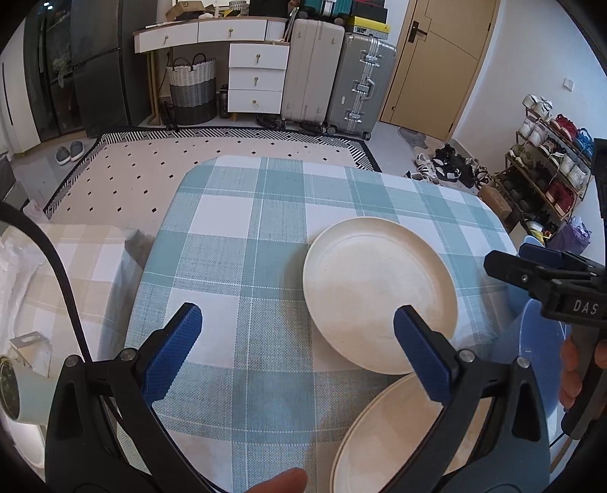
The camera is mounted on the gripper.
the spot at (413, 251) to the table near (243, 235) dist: 27.6 cm
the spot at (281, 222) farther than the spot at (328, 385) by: 14.2 cm
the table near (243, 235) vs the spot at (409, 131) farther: the spot at (409, 131)
